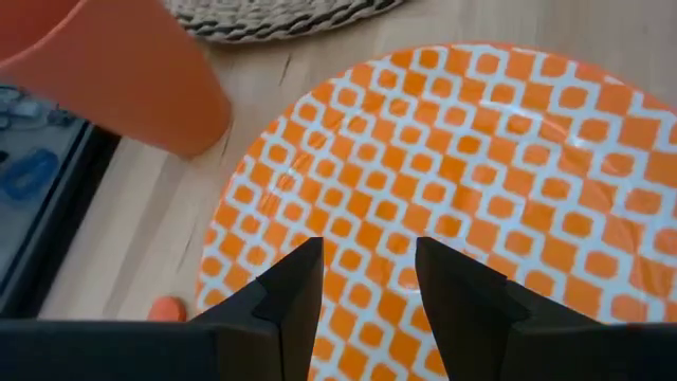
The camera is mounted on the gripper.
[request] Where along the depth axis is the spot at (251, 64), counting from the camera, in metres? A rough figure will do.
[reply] 0.24
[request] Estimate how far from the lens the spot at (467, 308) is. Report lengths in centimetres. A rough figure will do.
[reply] 7
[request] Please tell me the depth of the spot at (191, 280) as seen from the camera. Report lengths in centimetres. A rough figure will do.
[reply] 19
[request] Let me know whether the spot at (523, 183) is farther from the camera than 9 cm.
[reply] Yes.
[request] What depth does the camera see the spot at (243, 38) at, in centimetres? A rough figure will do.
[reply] 24
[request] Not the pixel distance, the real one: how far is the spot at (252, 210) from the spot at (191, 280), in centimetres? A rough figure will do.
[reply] 5
